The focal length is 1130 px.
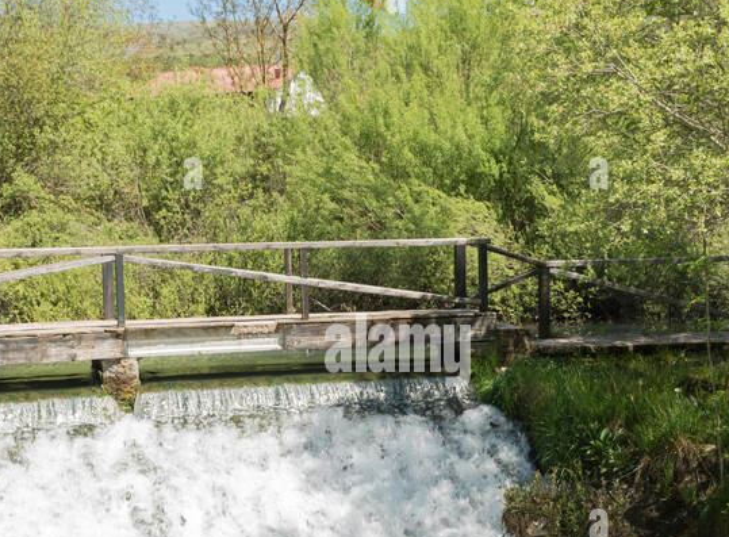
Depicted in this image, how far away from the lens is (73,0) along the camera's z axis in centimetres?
2182

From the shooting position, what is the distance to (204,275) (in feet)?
55.6

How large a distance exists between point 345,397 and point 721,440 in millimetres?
3615

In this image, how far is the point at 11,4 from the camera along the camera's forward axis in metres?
21.1

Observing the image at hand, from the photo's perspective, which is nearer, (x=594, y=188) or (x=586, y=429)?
(x=586, y=429)

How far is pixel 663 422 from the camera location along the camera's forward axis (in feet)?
33.9

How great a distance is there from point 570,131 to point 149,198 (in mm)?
9178

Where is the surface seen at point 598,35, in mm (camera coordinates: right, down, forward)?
(2179, -2132, 10787)

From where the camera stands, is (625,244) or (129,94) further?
(129,94)

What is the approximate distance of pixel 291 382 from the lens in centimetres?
1140

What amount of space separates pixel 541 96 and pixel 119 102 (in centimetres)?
1038

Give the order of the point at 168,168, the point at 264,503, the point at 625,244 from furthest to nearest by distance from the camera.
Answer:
1. the point at 168,168
2. the point at 625,244
3. the point at 264,503

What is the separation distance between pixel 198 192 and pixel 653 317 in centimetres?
831

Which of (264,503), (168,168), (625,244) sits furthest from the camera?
(168,168)

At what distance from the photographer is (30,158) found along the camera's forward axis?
2037 centimetres

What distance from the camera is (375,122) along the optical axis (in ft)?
53.5

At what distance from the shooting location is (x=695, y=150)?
9310 mm

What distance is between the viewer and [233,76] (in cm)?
2688

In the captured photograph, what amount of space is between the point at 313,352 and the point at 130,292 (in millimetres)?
4227

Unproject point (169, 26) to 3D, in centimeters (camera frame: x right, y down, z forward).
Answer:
(-509, -626, 3093)

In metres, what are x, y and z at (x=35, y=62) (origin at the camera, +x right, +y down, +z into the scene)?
(-5.64, -3.47, 20.24)

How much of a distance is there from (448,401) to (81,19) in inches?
527
